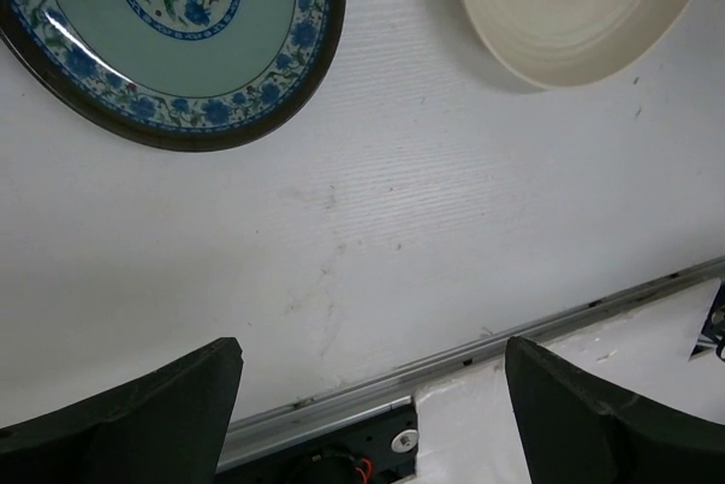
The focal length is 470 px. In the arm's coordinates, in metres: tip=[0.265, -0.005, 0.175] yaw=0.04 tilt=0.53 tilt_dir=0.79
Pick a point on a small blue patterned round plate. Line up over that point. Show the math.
Small blue patterned round plate: pixel (177, 75)
Spot straight below the gripper: (269, 192)
Offset right in the picture ≈ -0.037 m
Offset up in the picture ≈ 0.067 m
Picture right, in the arm's axes = (cos(yaw), sin(yaw)) = (cos(0.04), sin(0.04)) = (0.999, 0.040)
Picture up, in the arm's axes = (-sin(yaw), cos(yaw)) = (-0.040, 0.999)
Move = offset right * picture right + offset up * picture up = -0.037 * (0.999, 0.040) + 0.067 * (-0.040, 0.999) = (-0.040, 0.065) m
New position = tip + move = (0.265, -0.005) + (-0.040, 0.065) = (0.225, 0.060) m
Distance to move = sqrt((-0.040)^2 + 0.065^2) = 0.076 m
Lined up to begin with (within 0.02 m)? 0.076 >= 0.02, so no
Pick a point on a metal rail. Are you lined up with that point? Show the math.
Metal rail: pixel (257, 436)
Spot straight below the gripper: (269, 192)
Offset right in the picture ≈ -0.036 m
Offset up in the picture ≈ -0.201 m
Picture right, in the arm's axes = (cos(yaw), sin(yaw)) = (cos(0.04), sin(0.04)) = (0.999, 0.040)
Picture up, in the arm's axes = (-sin(yaw), cos(yaw)) = (-0.040, 0.999)
Move = offset right * picture right + offset up * picture up = -0.036 * (0.999, 0.040) + (-0.201) * (-0.040, 0.999) = (-0.028, -0.202) m
New position = tip + move = (0.265, -0.005) + (-0.028, -0.202) = (0.237, -0.207) m
Distance to move = sqrt((-0.028)^2 + (-0.202)^2) = 0.204 m
Lined up (within 0.02 m)? 0.204 >= 0.02, so no
